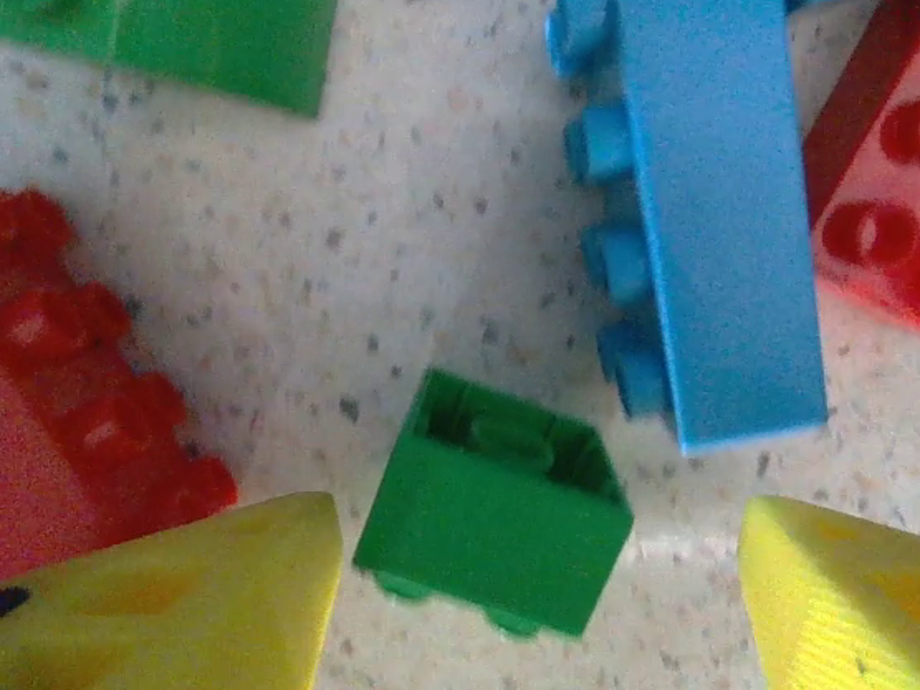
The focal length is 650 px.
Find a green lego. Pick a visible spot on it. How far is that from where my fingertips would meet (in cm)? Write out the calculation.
Where the fingertips would meet: at (538, 528), depth ≈ 9.3 cm
Green lego: at (502, 515), depth ≈ 7.9 cm
Forward = object depth - fingertip depth = 7.9 - 9.3 = -1.4 cm
Right of the fingertips ≈ -0.5 cm
Down from the fingertips ≈ -0.7 cm
Straight-line distance = √(forward² + right² + down²) = √((-1.4)² + (-0.5)² + (-0.7)²) = 1.6 cm
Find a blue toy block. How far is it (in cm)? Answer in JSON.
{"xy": [670, 28], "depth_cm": 7.2}
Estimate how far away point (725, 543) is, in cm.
11.6
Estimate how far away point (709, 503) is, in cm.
11.5
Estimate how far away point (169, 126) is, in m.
0.100
